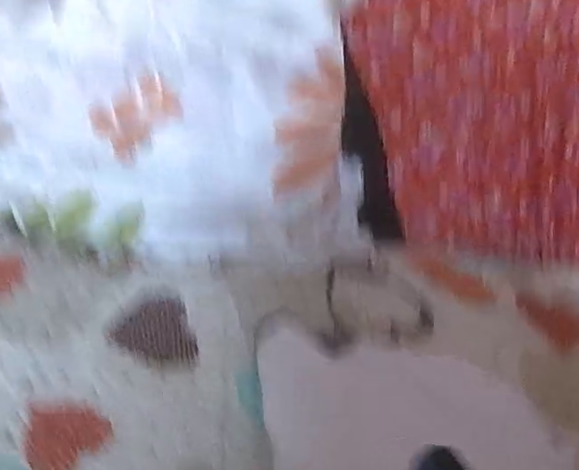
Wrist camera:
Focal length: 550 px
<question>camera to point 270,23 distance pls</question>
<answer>0.463m.</answer>
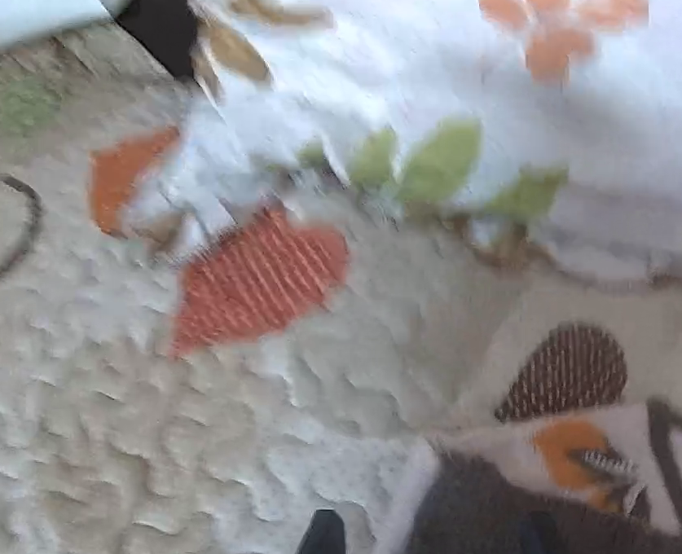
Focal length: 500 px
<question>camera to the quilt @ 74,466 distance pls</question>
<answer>0.178m.</answer>
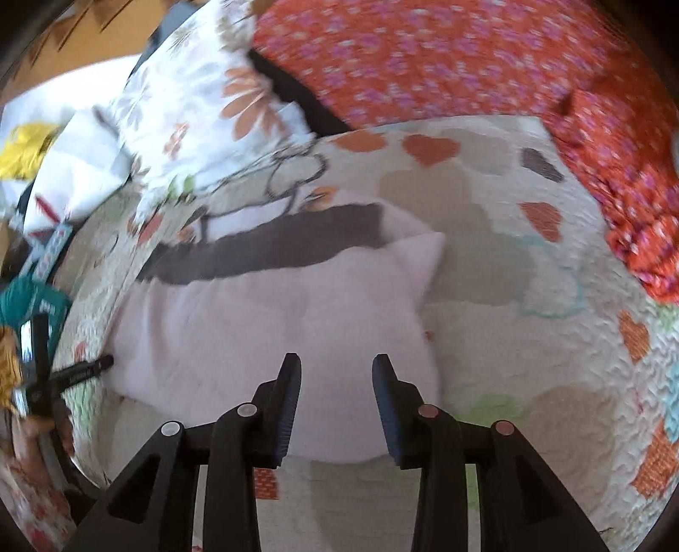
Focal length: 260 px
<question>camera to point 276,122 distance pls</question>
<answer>0.377m.</answer>
